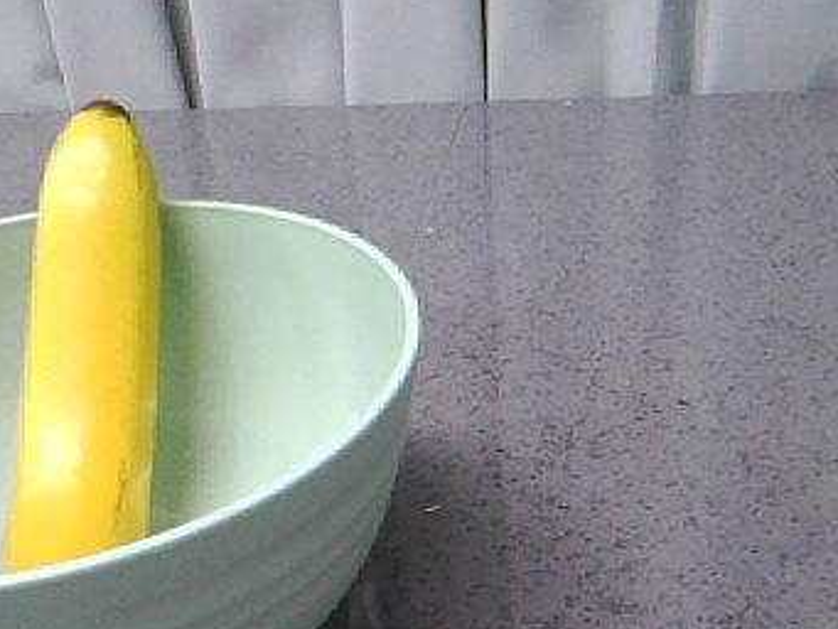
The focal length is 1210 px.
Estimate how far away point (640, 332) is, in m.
0.494
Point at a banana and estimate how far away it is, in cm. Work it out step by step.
Location: (94, 323)
Edge pixels: (28, 332), (158, 344)
Span in the image = √((158 − 28)² + (344 − 332)²) = 131 px
True span ≈ 3.8 cm
Depth = focal length × true span / span in the image = 1210 × 3.8 / 131 = 35.1 cm
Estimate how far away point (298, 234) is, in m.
0.376
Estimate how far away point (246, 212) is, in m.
0.387
